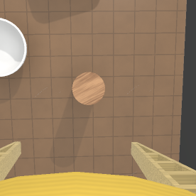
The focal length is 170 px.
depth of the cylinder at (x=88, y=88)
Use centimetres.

23.8 cm

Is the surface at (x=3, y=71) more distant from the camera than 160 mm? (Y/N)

Y

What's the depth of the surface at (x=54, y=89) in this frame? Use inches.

12.0 in

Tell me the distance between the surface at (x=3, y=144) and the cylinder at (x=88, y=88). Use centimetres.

20.7 cm

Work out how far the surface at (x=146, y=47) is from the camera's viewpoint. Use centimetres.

32.1 cm

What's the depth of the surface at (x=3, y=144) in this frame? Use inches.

11.8 in

